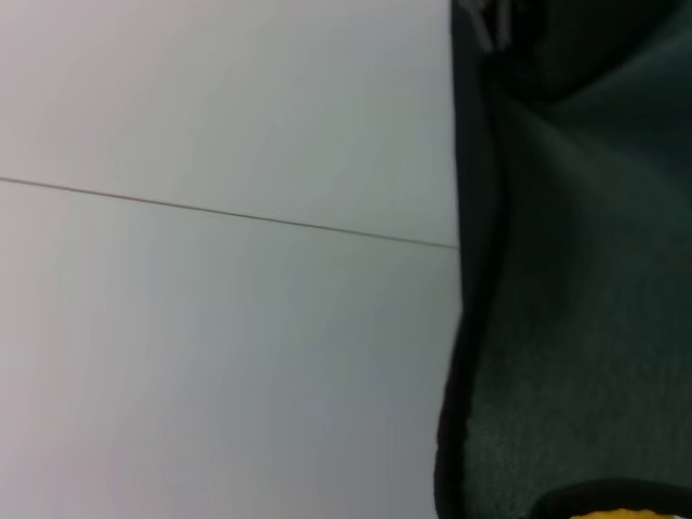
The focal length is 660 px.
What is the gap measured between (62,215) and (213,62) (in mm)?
197

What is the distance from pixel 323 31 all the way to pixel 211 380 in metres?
0.35

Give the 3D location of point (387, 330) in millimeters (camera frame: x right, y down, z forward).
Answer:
(36, 50, 487)

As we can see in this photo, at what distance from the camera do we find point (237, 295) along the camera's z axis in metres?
0.49

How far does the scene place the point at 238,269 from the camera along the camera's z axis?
50.2 cm

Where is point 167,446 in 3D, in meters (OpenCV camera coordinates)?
(-0.112, 0.120, 0.433)

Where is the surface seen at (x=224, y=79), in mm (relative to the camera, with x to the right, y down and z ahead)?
(-102, -164, 591)

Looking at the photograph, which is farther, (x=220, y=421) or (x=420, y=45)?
(x=420, y=45)

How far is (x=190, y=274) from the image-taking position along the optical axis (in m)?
0.50

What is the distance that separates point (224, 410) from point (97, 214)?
0.19m

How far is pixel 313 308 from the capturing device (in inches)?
19.33

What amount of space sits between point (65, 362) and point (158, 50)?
299 millimetres

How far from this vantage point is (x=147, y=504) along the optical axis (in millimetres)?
414

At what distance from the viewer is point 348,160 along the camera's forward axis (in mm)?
558

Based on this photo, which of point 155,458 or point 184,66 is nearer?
point 155,458

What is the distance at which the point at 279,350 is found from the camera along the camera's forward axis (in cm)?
47.2

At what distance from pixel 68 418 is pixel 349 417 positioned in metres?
0.18

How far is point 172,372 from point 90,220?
142 millimetres

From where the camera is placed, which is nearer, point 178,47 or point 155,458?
point 155,458

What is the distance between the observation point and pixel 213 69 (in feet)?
1.96

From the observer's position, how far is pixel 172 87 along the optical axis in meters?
0.58
